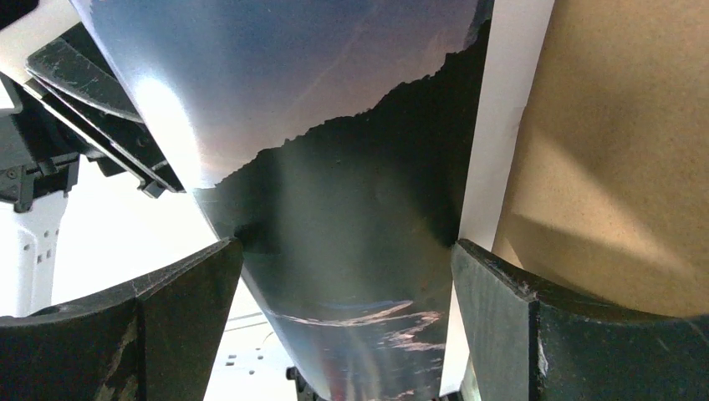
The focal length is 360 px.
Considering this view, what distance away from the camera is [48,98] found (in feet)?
0.645

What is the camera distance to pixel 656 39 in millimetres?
64

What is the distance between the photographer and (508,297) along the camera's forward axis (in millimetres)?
92

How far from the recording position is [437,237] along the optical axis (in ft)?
0.468

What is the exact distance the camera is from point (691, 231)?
6.5cm

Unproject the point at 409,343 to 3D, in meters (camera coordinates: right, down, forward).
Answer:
(0.026, 0.079, 0.197)

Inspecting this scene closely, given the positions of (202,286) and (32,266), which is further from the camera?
(32,266)

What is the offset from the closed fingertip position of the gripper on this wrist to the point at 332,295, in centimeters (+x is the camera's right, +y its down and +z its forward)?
(-0.7, 2.4, 1.0)

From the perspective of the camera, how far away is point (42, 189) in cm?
29.2

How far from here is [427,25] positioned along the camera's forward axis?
0.288 ft

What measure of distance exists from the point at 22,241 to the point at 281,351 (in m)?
0.249

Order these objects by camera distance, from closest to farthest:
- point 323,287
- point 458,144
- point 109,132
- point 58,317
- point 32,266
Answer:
point 58,317 → point 458,144 → point 323,287 → point 109,132 → point 32,266

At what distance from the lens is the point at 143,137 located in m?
0.214

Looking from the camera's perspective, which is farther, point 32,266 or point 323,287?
point 32,266

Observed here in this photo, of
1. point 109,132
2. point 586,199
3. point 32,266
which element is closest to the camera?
point 586,199

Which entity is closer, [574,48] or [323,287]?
[574,48]

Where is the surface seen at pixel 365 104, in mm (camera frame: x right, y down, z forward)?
(1, -26, 101)

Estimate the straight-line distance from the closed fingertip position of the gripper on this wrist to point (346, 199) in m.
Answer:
0.033

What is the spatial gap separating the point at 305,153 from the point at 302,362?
15.8 centimetres

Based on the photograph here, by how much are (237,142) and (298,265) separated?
5.8 cm

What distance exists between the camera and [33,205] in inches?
11.31

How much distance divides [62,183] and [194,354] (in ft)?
0.987

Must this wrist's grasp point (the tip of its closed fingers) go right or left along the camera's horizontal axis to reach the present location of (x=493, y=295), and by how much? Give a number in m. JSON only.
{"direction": "right", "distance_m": 0.043}

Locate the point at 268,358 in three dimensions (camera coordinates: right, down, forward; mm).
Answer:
(-97, 169, 381)

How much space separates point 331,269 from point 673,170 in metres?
0.112

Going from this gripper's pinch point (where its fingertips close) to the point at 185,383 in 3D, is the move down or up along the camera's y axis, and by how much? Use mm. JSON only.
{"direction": "down", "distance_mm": 33}
